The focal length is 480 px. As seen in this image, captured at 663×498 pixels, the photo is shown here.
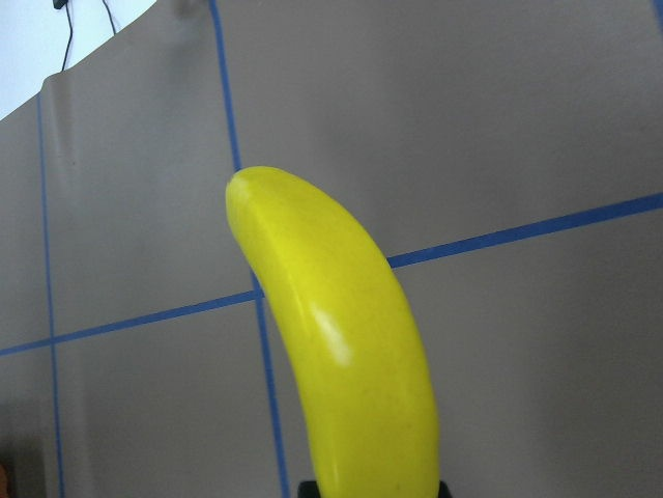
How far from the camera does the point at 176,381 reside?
55.5 cm

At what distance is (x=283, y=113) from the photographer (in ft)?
1.629

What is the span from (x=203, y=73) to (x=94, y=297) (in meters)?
0.334

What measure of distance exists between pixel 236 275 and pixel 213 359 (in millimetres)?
97

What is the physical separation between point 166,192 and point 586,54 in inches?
18.23

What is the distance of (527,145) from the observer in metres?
0.366

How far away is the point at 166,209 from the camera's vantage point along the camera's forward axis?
585mm

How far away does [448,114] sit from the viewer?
0.402 metres

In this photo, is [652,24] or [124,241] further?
[124,241]

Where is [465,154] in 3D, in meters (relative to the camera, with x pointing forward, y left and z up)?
(0.392, -0.110, 0.076)

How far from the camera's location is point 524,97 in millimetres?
370

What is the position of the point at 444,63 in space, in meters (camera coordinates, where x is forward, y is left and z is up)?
(0.406, -0.096, 0.156)

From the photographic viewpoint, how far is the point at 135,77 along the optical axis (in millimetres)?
635

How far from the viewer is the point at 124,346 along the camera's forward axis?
0.610 metres

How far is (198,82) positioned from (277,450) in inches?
16.61

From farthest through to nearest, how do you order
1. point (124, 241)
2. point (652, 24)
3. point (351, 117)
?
point (124, 241)
point (351, 117)
point (652, 24)

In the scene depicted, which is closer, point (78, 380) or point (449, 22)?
point (449, 22)

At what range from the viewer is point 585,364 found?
13.23 inches

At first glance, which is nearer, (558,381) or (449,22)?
(558,381)

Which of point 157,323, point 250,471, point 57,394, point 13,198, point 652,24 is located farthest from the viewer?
point 13,198

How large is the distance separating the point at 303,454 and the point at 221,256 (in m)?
0.223

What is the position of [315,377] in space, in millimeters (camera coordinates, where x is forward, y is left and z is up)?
(127, 4, -34)

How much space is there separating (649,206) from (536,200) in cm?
7.2
